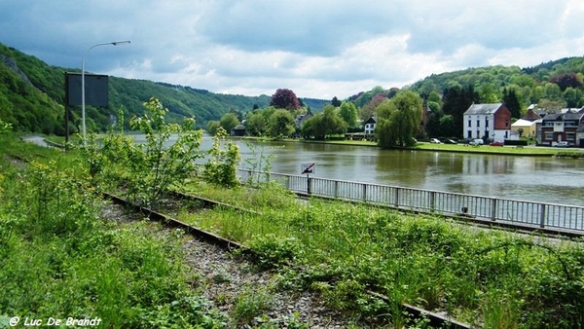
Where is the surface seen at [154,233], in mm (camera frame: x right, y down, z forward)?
(-3021, 1505, 10109)

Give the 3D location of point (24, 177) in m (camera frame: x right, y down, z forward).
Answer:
(-7.96, 0.39, 13.73)

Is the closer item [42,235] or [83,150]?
[42,235]

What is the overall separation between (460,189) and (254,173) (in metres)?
17.5

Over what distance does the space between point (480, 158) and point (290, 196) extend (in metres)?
52.2

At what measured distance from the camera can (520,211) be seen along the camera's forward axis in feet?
67.6

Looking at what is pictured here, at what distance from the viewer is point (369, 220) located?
10328mm

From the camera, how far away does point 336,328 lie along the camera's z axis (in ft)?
17.8

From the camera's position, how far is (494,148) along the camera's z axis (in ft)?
247

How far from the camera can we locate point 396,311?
5.38 meters

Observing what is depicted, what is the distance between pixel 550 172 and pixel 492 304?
44156mm

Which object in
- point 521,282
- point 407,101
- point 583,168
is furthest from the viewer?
point 407,101

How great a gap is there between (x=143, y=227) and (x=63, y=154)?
62.1 ft

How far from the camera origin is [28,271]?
605cm

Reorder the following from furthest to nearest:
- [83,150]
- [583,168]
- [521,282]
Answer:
[583,168]
[83,150]
[521,282]

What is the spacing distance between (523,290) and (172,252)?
17.8 feet

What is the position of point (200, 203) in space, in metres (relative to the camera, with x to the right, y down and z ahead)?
(-2.77, 1.20, 14.02)

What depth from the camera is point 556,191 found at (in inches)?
1224

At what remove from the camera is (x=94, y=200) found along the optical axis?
37.3 ft

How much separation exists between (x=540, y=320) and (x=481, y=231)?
4.73 meters

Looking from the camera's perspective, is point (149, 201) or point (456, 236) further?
point (149, 201)

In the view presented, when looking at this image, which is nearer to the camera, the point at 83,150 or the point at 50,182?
the point at 50,182

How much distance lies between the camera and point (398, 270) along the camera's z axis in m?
6.45
